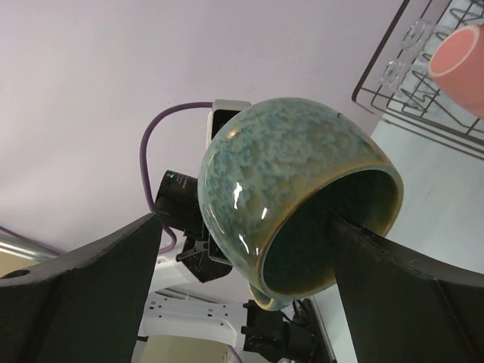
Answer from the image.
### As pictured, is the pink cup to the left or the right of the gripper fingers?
right

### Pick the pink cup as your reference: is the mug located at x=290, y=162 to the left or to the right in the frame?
left

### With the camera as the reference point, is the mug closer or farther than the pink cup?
closer

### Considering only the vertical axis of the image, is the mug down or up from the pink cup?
down

